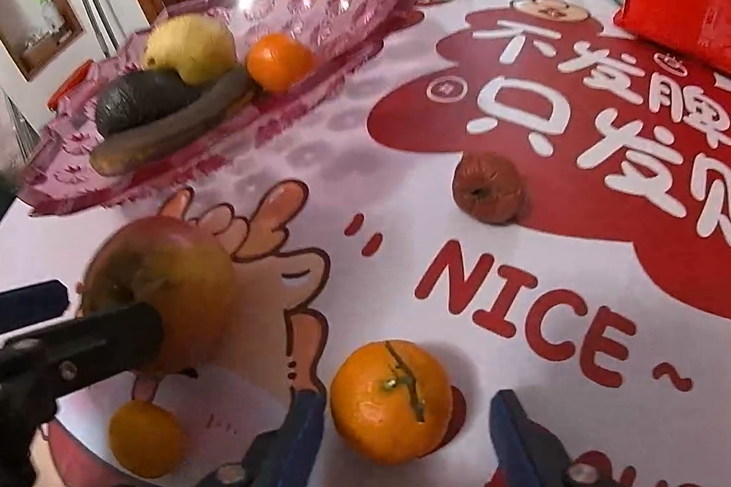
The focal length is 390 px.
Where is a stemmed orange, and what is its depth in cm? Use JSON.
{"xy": [390, 401], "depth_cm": 11.0}
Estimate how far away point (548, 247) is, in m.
0.163
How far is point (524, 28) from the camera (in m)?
0.260
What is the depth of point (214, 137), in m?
0.116
